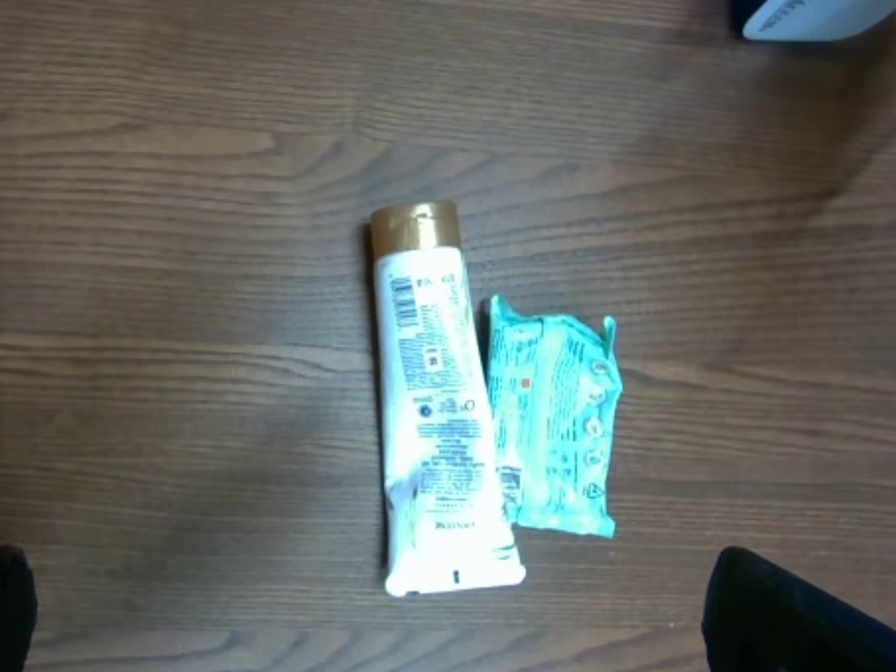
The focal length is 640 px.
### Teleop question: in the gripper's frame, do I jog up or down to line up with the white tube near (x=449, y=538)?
down

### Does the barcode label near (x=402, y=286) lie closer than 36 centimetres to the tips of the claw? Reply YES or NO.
YES

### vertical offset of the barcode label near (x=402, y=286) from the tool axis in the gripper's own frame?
down: 4.1 centimetres

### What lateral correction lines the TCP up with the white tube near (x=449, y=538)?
right: 4.9 centimetres

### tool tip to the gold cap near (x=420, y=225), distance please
~25.9 centimetres

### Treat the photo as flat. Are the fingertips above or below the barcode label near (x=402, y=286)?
below

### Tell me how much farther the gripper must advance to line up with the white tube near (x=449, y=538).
~19.2 centimetres

